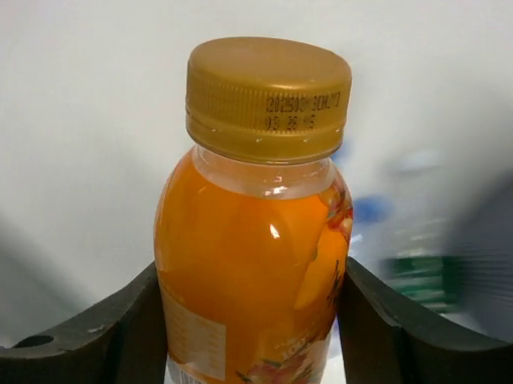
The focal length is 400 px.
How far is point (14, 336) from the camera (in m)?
0.387
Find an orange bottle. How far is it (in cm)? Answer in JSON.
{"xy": [250, 259], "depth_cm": 9.2}
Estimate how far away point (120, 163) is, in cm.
42.2
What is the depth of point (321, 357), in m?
0.120
